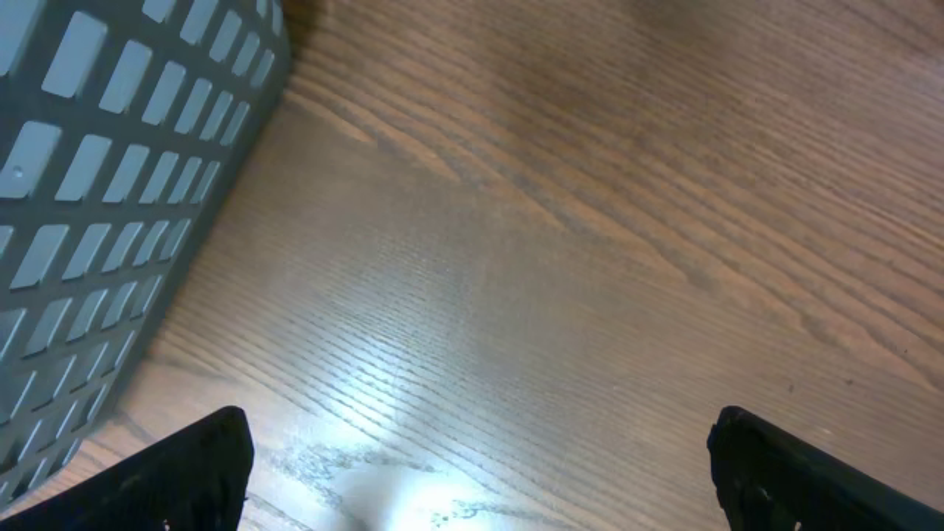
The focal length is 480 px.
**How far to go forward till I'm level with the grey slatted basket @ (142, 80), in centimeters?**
Approximately 11.8 centimeters.

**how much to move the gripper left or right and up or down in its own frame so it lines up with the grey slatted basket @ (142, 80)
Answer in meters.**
Go 0.123 meters left and 0.057 meters up.

